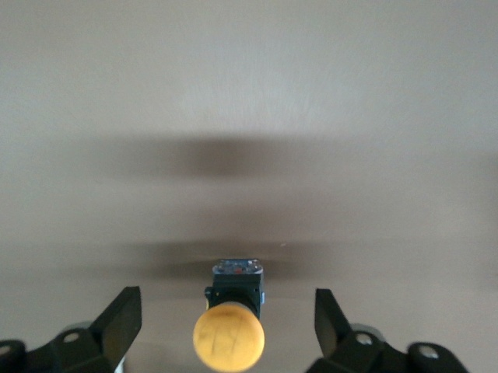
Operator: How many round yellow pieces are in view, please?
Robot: There is one round yellow piece in view.
Operator: How far are the tips of the gripper jaws from the yellow button at column 229, row 333, in metres?
Robot: 0.018 m
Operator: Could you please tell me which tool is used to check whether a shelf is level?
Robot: A spirit level
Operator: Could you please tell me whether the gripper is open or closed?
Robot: The gripper is open, with a wide gap between its two fingers.
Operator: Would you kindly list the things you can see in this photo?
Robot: I can see two black gripper fingers and a round yellow piece attached to a dark part with blue edges, all against a plain, shiny greyish surface.
